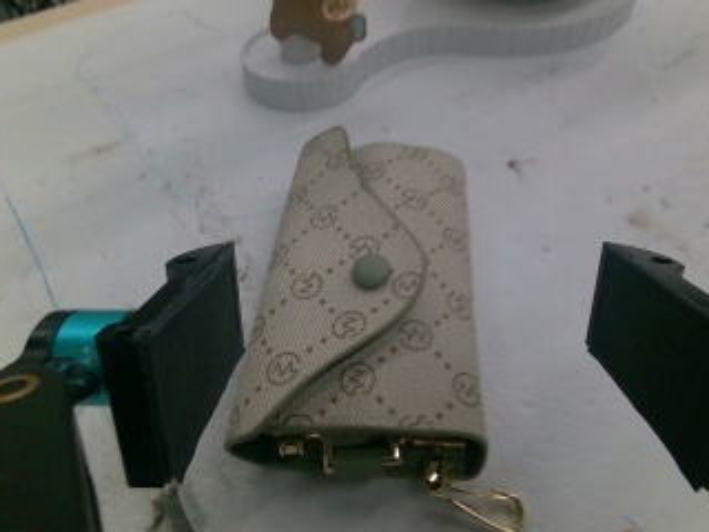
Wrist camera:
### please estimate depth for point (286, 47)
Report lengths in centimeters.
around 22.1 cm

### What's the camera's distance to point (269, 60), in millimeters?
around 226 mm

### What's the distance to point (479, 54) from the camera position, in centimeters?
around 24.8 cm

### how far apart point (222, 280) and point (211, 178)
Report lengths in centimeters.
around 11.4 cm

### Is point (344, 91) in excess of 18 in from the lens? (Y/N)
N

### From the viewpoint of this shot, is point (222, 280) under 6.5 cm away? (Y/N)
N

